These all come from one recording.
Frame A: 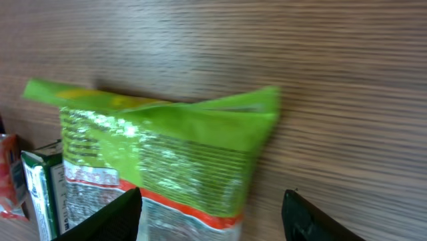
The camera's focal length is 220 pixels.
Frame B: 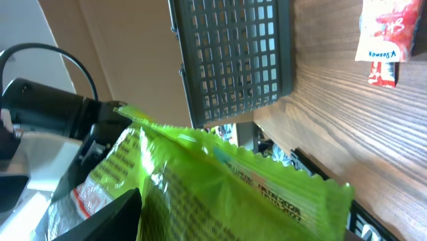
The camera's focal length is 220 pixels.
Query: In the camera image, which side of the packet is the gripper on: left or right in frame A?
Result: right
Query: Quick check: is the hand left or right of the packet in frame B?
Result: left
